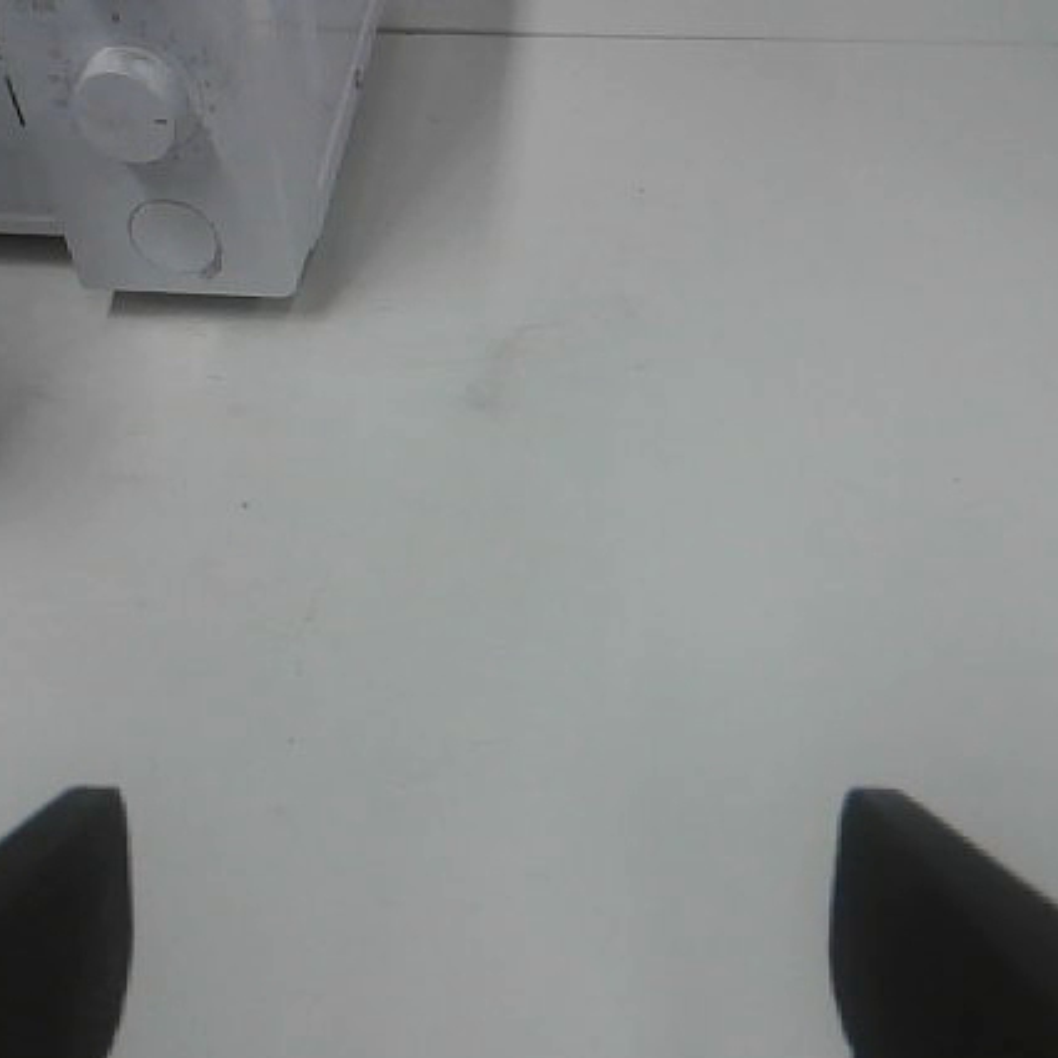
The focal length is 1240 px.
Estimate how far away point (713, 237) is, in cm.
55.9
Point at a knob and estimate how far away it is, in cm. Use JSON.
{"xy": [128, 98], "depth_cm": 43.2}
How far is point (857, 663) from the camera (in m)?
0.414
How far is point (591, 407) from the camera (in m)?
0.493
